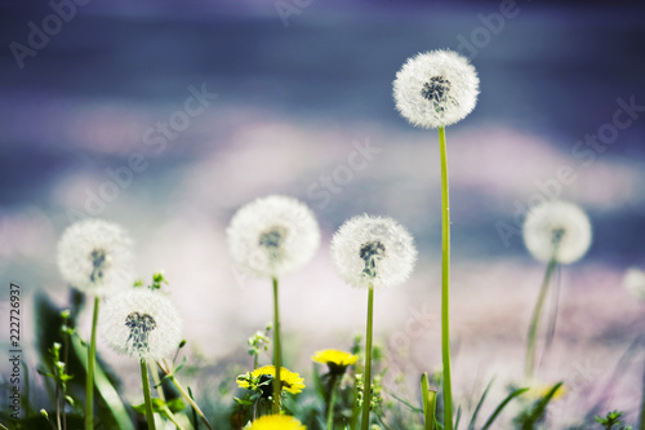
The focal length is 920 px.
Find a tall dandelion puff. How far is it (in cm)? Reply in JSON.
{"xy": [274, 252], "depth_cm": 44.9}
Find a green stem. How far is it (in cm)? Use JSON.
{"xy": [368, 362], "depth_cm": 46.6}
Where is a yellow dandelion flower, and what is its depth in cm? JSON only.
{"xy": [268, 376], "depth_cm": 49.5}
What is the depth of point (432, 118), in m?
0.492
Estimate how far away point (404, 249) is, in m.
0.486
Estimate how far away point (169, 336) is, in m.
0.479
